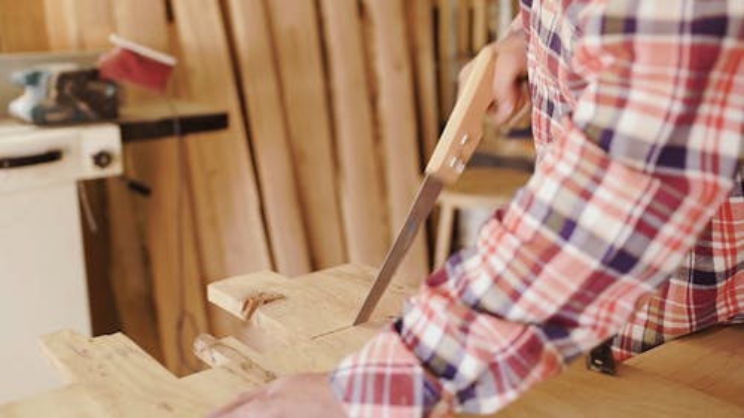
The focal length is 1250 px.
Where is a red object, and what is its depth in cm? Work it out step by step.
Location: (136, 66)
Opposite edges: (101, 57), (171, 72)
Apparent size = sqrt((171 - 101)^2 + (72 - 57)^2) = 72 px
Real size ≈ 13.9 cm
Distance = focal length * real size / apparent size = 1250 * 13.9 / 72 = 241.3 cm
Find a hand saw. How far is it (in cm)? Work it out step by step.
Location: (441, 168)
Opposite edges: (357, 323), (494, 52)
Apparent size = sqrt((494 - 357)^2 + (323 - 52)^2) = 304 px
Real size ≈ 35.5 cm
Distance = focal length * real size / apparent size = 1250 * 35.5 / 304 = 146.0 cm
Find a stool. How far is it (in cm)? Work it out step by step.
Location: (473, 197)
Opposite edges: (435, 241), (514, 168)
Apparent size = sqrt((514 - 435)^2 + (241 - 168)^2) = 108 px
Real size ≈ 26.4 cm
Distance = focal length * real size / apparent size = 1250 * 26.4 / 108 = 305.6 cm
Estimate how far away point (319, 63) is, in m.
2.885
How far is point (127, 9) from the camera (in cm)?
256.1
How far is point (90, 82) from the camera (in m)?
2.341
